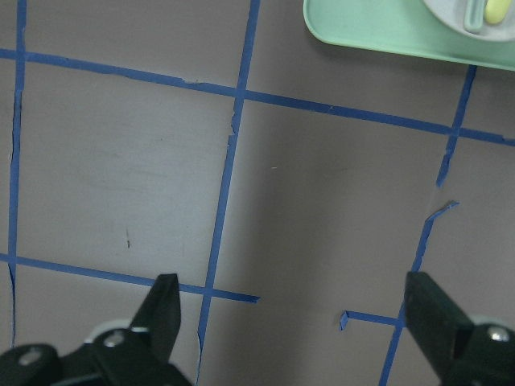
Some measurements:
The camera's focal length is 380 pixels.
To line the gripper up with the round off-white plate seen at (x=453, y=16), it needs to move 17.6 cm right.
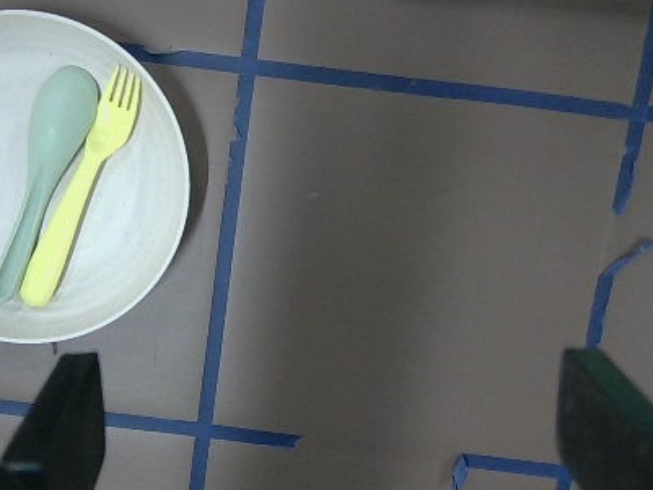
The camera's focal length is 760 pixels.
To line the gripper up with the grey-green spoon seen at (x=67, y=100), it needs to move 14.1 cm left.
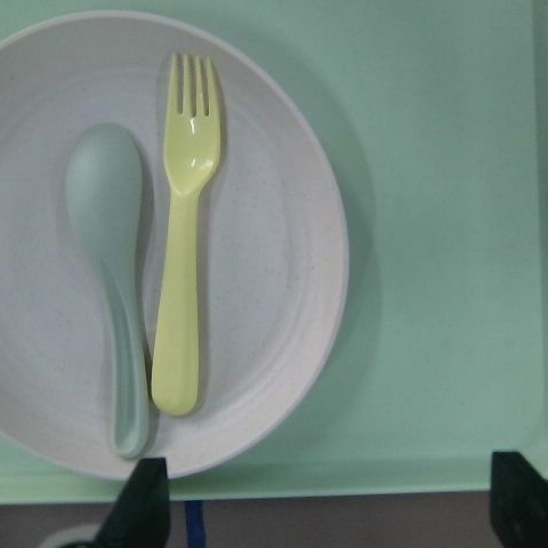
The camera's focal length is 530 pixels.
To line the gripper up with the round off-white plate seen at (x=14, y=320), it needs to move 14.4 cm left.
